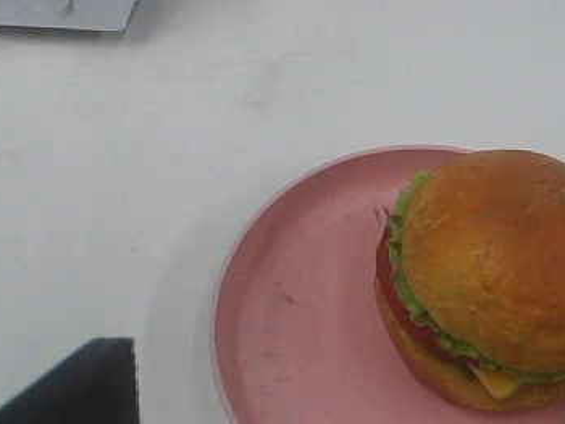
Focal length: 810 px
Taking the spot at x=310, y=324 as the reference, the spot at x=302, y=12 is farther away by 158 mm.
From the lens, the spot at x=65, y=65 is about 526 mm away.
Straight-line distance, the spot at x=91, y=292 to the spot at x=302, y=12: 251 mm.
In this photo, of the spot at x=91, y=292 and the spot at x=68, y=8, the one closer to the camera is the spot at x=91, y=292.
